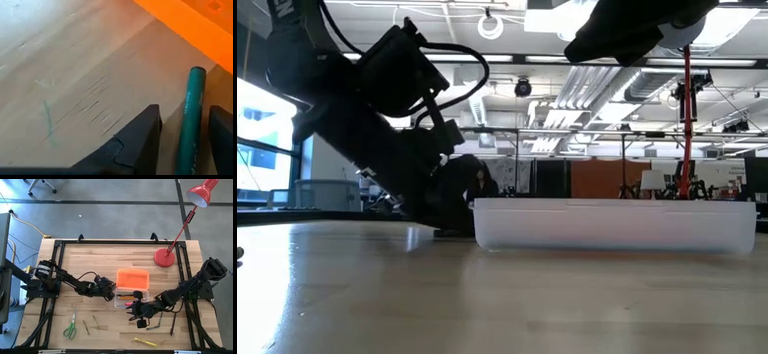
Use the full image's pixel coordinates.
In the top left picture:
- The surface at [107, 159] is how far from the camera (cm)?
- The surface at [107, 159] sits about 6.5 cm away.
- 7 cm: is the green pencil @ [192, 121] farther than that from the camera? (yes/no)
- yes
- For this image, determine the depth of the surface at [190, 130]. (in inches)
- Approximately 3.8 in.
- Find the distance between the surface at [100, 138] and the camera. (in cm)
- Somewhere near 11.2 cm.
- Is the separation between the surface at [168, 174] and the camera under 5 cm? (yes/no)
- no
